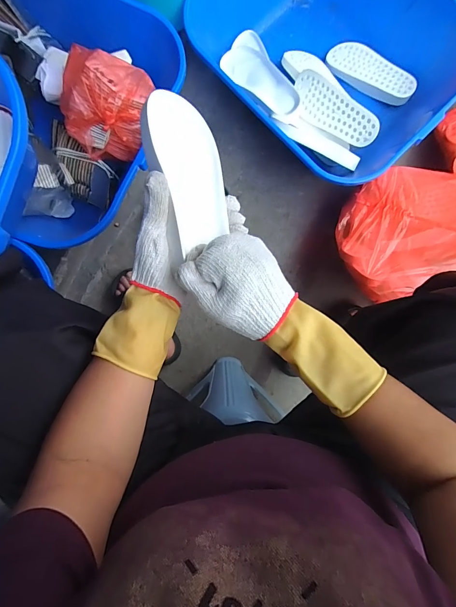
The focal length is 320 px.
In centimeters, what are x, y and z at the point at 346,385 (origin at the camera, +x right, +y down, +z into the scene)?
(12.0, 8.3, 32.7)

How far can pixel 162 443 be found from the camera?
1.327ft

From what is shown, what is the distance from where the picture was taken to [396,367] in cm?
42.6

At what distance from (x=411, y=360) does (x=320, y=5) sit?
101.7cm

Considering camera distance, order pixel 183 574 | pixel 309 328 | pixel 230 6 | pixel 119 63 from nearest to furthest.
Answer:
pixel 183 574 < pixel 309 328 < pixel 119 63 < pixel 230 6

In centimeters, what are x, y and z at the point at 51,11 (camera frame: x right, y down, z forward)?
(-37.4, -62.1, 68.7)

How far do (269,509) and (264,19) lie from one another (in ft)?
3.726

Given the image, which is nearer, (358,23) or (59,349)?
(59,349)

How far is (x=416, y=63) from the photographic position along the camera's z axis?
0.832 metres

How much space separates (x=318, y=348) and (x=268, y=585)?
0.208m

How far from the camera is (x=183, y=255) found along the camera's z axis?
37.9 cm

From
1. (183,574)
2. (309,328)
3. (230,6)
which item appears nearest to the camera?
(183,574)

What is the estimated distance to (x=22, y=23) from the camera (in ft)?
2.302

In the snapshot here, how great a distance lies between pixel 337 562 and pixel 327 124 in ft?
3.006

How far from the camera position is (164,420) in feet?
1.415

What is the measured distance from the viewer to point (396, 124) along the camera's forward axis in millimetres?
833

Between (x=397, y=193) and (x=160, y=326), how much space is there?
2.112 ft

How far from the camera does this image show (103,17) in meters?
0.647

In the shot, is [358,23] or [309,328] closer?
[309,328]

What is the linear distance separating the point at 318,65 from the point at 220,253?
805 millimetres

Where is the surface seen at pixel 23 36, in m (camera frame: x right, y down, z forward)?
(-0.436, -0.570, 0.691)

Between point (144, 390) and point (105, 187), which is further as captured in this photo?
point (105, 187)

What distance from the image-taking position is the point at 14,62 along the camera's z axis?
69.0 cm
